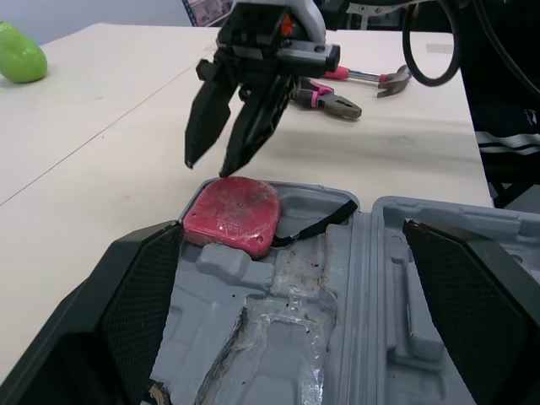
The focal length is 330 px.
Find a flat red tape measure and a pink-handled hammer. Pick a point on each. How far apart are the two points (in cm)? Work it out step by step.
Flat red tape measure: at (232, 213), depth ≈ 22.5 cm
Pink-handled hammer: at (383, 78), depth ≈ 41.4 cm
Gap across the image ≈ 23.9 cm
Depth gap = 41.4 - 22.5 = 18.9 cm
Distance = √(gap across the image² + depth gap²) = √(23.9² + 18.9²) = 30.5 cm
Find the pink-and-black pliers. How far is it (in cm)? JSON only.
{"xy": [330, 99], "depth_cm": 37.6}
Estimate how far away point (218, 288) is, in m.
0.20
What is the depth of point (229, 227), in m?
0.22
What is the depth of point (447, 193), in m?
0.26
